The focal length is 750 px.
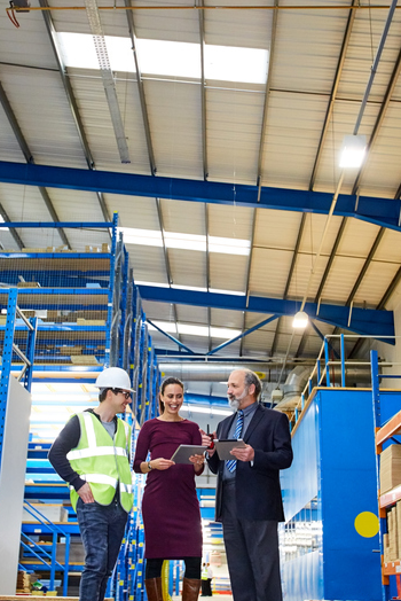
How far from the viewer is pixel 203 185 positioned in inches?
634

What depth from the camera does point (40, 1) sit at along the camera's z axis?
12005 mm

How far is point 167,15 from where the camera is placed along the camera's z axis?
466 inches

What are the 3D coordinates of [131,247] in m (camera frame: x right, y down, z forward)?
(-1.90, -1.46, 20.43)

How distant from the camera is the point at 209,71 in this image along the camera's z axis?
12.9m

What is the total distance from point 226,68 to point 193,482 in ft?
30.7

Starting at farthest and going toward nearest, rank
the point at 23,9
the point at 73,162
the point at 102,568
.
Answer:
the point at 73,162
the point at 23,9
the point at 102,568

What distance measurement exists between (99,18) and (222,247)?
9.54 metres

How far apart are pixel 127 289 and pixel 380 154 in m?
5.48

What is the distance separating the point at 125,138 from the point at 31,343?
18.2 feet

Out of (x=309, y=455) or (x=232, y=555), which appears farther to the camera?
(x=309, y=455)

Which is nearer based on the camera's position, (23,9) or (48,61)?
(23,9)

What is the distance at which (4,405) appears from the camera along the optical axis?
796 centimetres

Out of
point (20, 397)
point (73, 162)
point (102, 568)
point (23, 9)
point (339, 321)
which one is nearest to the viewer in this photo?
point (102, 568)

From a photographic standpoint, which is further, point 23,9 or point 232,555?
point 23,9

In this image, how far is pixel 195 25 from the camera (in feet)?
39.2

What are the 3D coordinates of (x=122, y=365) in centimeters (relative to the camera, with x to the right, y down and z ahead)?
(-133, 110, 1269)

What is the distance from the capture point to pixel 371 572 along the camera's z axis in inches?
486

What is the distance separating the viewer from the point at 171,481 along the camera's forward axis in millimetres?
4884

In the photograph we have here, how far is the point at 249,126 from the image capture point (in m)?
14.2

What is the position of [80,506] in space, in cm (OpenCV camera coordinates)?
(-77, 132, 478)

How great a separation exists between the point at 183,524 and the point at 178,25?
30.5 feet

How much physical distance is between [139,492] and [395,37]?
10085mm
